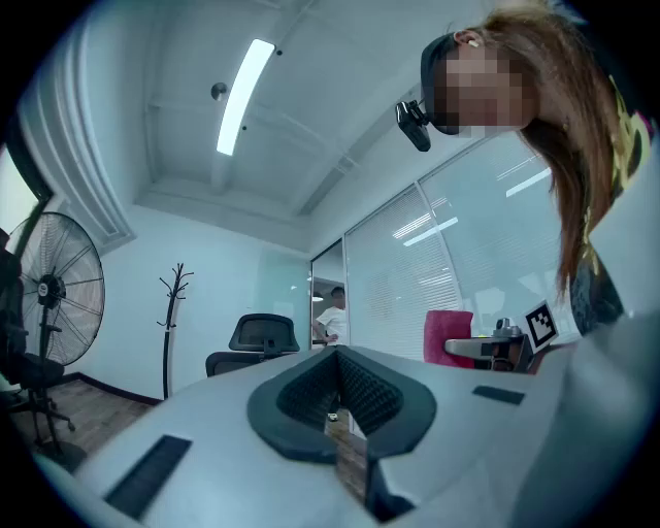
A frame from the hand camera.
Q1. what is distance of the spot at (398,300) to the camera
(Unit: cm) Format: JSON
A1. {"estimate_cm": 127.5}

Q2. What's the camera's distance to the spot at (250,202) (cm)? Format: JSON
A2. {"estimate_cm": 257.7}

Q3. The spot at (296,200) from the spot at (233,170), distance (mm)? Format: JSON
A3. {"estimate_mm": 1233}

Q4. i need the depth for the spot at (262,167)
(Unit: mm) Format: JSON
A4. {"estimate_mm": 2191}

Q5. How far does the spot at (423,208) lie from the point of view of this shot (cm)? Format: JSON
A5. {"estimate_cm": 125.0}

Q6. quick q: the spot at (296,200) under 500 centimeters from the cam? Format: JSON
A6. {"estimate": true}

